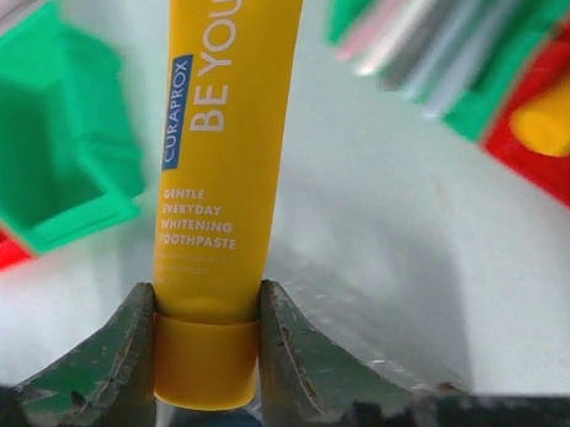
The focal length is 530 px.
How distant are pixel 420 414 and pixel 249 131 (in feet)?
0.328

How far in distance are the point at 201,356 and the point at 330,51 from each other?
12.11 inches

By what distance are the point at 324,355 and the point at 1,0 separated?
593mm

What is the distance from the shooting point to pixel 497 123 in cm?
30.0

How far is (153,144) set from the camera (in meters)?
0.449

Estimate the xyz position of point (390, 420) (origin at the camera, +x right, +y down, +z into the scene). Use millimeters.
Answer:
(8, 16, 43)

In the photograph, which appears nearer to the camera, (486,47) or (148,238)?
(486,47)

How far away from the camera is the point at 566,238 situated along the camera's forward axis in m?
0.324

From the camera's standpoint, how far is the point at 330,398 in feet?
0.234

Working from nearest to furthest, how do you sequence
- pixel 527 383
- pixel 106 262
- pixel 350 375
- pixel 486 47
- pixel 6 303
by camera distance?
pixel 350 375 → pixel 486 47 → pixel 527 383 → pixel 106 262 → pixel 6 303

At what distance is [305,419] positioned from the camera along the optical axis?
61 mm

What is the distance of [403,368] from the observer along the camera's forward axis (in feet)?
1.153

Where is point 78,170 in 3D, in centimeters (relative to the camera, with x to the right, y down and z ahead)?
(-19.5, -4.1, 47.8)

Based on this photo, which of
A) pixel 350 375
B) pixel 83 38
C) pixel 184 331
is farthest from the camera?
pixel 83 38

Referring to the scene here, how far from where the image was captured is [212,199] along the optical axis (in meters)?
0.128

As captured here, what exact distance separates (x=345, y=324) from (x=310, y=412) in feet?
1.028

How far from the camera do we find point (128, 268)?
1.471 feet

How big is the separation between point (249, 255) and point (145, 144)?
0.343m

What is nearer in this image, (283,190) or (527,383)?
(527,383)

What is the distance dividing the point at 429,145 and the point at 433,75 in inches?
2.39

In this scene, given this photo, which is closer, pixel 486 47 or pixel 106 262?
pixel 486 47

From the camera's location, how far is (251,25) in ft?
0.428

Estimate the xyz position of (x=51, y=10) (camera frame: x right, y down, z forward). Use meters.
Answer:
(-0.187, -0.163, 0.406)
